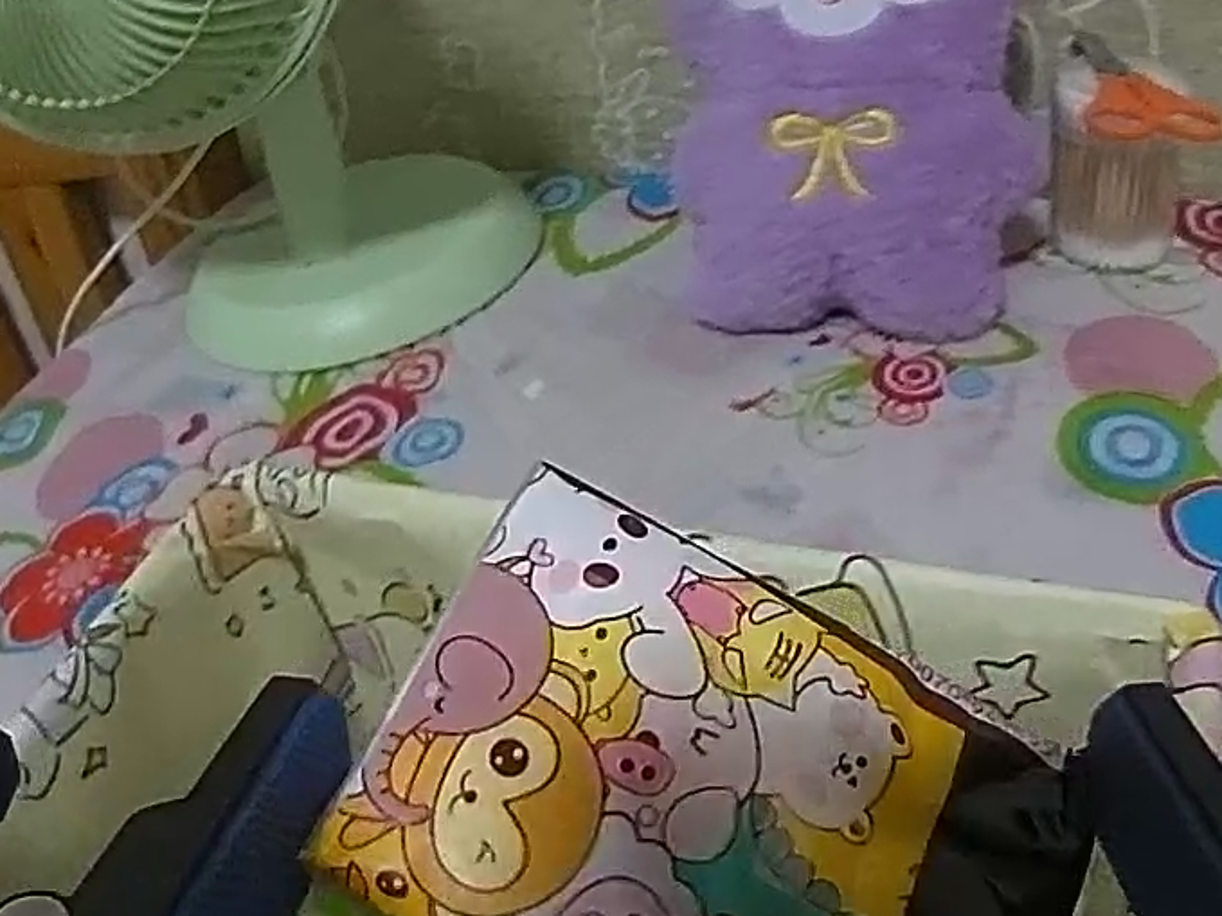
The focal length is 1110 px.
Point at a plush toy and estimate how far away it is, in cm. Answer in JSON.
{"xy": [859, 155], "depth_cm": 37.6}
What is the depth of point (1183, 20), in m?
0.44
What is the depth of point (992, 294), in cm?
39.6
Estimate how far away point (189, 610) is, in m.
0.20
